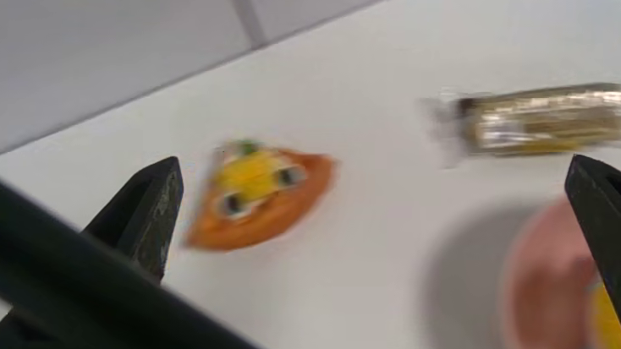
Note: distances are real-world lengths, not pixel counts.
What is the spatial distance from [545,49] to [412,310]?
0.234 m

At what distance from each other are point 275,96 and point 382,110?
0.295ft

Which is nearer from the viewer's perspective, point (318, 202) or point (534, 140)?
point (534, 140)

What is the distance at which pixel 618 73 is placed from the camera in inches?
15.97

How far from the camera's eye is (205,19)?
43.4 cm

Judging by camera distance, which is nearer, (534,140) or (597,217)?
(597,217)

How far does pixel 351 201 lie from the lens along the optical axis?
0.400 meters

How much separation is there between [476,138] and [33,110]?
1.150 feet

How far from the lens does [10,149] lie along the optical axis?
1.569ft

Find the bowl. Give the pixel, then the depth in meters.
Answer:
(536,320), 0.320 meters

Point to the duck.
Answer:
(607, 334)

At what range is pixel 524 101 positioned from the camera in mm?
372

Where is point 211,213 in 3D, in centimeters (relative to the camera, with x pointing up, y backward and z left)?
(-2.7, -37.3, 6.7)

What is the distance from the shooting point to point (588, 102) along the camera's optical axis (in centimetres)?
36.5

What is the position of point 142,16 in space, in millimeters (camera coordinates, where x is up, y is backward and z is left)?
(117, -412, 124)

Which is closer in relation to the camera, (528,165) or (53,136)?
(528,165)

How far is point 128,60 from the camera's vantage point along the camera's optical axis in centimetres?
44.2

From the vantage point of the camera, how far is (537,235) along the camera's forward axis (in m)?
0.316

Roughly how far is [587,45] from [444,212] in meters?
0.182
